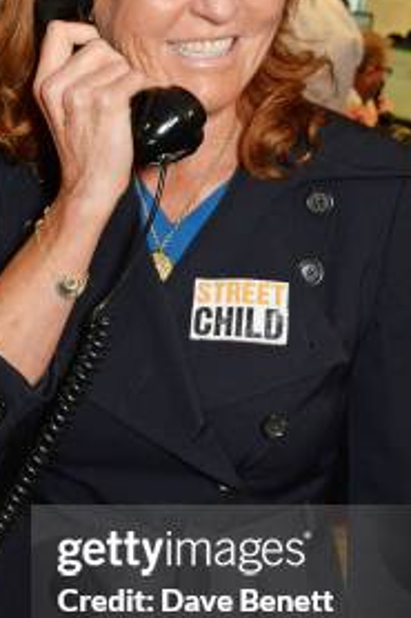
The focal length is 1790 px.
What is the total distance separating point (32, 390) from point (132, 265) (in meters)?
0.13

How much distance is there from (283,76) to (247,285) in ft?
0.64

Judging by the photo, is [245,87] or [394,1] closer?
[245,87]

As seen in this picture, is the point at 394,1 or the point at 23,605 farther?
the point at 394,1

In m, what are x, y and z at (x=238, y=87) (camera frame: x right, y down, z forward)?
(0.03, -0.18, 1.50)

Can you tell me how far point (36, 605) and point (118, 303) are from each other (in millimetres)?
275

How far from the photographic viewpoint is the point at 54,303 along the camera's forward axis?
4.62 feet

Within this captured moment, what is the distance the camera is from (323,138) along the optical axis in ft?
5.14

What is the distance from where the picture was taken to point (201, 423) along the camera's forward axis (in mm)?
1481

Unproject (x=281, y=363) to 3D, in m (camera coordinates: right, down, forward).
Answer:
(0.06, 0.05, 1.50)

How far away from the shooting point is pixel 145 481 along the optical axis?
1.52 metres

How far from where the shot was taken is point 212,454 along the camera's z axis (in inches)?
58.5

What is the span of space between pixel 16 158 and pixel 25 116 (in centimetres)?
4

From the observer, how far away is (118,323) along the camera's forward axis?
1505mm

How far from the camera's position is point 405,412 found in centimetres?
152

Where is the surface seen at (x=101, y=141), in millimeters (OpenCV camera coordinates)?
(-81, -131, 1394)

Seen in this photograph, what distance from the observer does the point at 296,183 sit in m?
1.54

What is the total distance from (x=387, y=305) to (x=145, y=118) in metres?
0.27

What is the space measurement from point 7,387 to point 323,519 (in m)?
0.33

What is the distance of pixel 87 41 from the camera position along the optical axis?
143 cm
